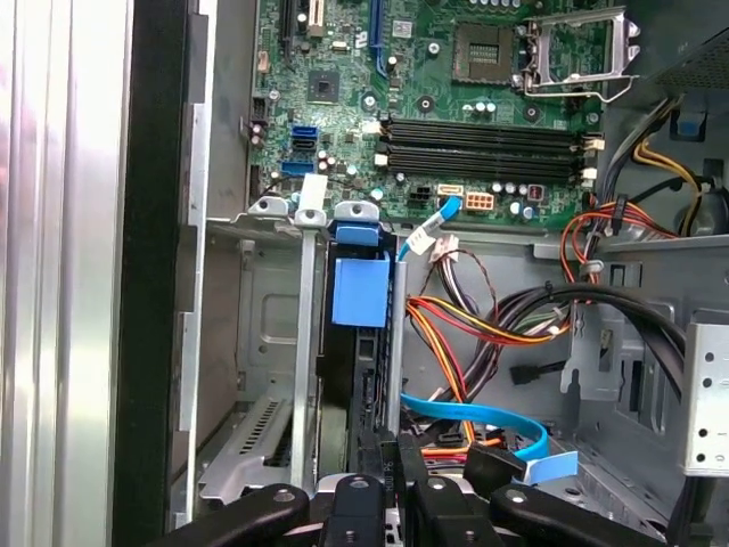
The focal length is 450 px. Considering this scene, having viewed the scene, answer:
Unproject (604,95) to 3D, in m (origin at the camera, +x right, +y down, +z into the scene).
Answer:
(0.163, -0.125, 0.303)

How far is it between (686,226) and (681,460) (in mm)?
182

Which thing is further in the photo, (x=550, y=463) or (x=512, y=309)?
(x=512, y=309)

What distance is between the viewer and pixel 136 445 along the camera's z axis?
0.16 metres

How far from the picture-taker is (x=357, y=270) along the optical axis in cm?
17.6

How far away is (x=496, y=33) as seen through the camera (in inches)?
12.25

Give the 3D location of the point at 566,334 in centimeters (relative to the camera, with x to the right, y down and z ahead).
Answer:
(15.0, 4.1, 33.3)

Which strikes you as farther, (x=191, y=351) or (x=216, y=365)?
(x=216, y=365)

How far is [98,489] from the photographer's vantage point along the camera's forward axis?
33.9 cm

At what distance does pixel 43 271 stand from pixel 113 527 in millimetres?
246

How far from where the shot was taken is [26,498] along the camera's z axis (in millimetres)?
337

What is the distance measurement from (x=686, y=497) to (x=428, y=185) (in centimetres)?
22.2

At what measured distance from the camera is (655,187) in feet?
1.07

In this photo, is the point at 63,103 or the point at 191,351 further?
the point at 63,103

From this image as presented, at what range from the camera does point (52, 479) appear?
1.103 feet

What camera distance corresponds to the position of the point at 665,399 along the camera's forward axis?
23.3 centimetres

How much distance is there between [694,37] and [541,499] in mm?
269
